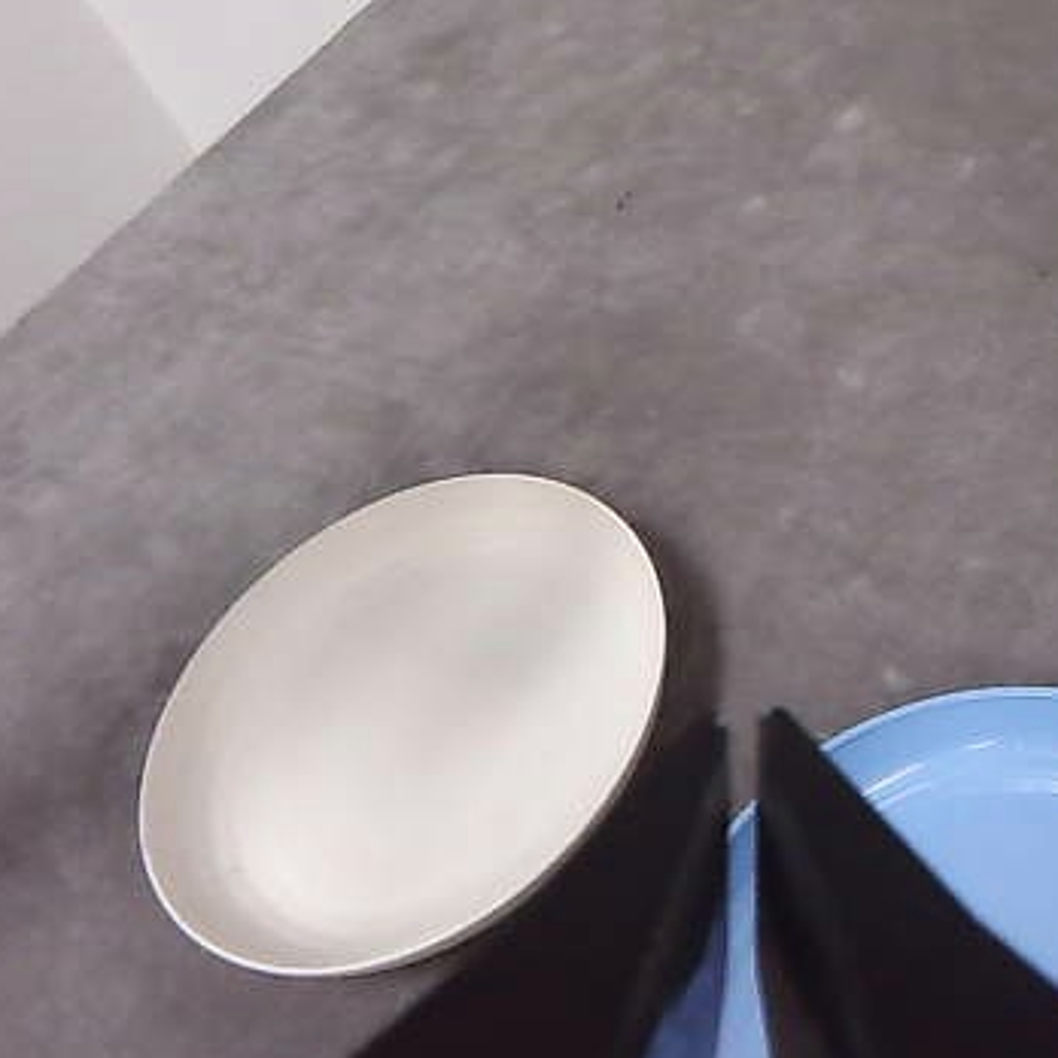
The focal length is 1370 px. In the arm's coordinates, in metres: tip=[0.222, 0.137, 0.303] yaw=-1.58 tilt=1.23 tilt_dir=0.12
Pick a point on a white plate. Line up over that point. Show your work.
White plate: at (418, 709)
Where the gripper would land: below the picture
Offset right in the picture ~ -0.217 m
Offset up in the picture ~ 0.237 m
Picture right, in the arm's axes = (cos(yaw), sin(yaw)) = (cos(-1.58), sin(-1.58)) = (-0.009, -1.000)
Picture up, in the arm's axes = (-sin(yaw), cos(yaw)) = (1.000, -0.009)
Move = offset right * picture right + offset up * picture up = -0.217 * (-0.009, -1.000) + 0.237 * (1.000, -0.009) = (0.239, 0.215) m
Goal = tip + move = (0.222, 0.137) + (0.239, 0.215) = (0.461, 0.352) m
Length of the move = sqrt(0.239**2 + 0.215**2) = 0.321 m
Lined up already (within 0.02 m)? 0.321 >= 0.02, so no
